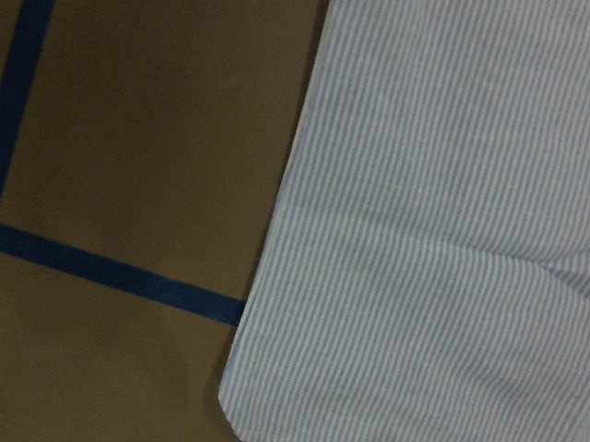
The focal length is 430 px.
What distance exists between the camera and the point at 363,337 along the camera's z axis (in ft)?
0.503

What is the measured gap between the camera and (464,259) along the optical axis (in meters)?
0.152

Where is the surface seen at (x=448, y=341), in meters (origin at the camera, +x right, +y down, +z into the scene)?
(0.055, 0.042, 0.154)

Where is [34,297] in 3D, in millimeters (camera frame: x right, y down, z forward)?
(-91, 26, 150)

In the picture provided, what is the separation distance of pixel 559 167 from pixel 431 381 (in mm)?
88

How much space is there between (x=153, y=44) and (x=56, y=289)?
0.297ft

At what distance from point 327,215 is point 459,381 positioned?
78 mm

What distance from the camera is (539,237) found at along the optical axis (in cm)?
15.0

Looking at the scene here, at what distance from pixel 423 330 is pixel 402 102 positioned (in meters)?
0.080

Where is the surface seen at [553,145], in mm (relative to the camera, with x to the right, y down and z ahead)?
(89, -27, 148)

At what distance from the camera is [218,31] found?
0.465 ft

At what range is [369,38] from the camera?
0.141 m

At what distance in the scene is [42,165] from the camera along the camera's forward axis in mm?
145

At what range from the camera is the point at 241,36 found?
0.142 m

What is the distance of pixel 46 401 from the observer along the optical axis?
0.153 m

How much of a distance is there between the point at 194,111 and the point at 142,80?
2.0 centimetres

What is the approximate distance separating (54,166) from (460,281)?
0.476 feet

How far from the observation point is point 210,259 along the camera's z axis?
152mm
